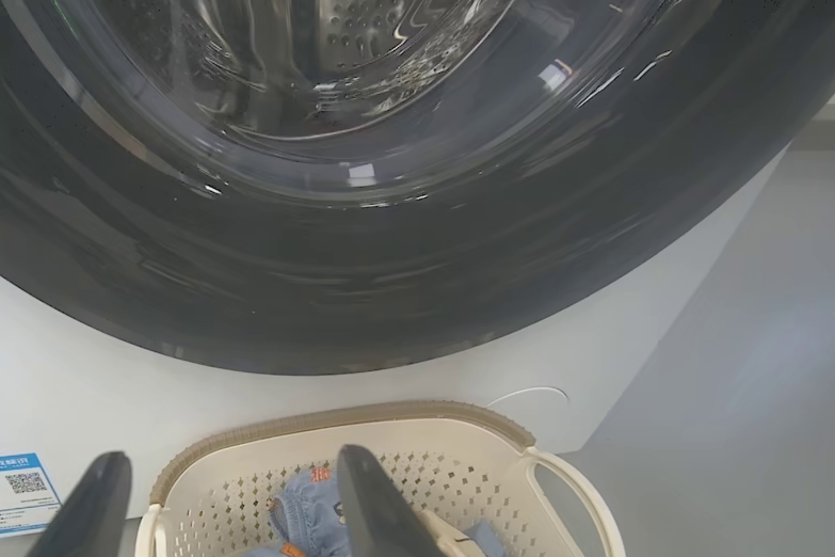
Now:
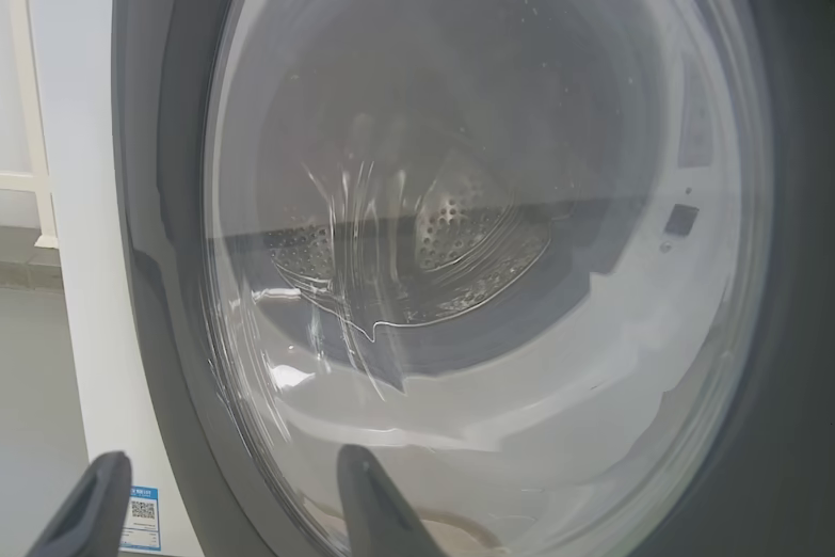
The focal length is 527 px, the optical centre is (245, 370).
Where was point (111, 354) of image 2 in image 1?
out of view
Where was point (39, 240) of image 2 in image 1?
out of view
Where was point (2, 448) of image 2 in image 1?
out of view
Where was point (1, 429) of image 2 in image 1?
out of view
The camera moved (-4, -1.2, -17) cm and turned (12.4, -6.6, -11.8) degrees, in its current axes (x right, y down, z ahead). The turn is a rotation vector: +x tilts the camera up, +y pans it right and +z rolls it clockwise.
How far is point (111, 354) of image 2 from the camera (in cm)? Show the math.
Same point in image 1: out of view, so can't triangulate
Depth ≈ 48.4 cm
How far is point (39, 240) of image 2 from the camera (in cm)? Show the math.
Same point in image 1: out of view, so can't triangulate
Depth ≈ 109.7 cm
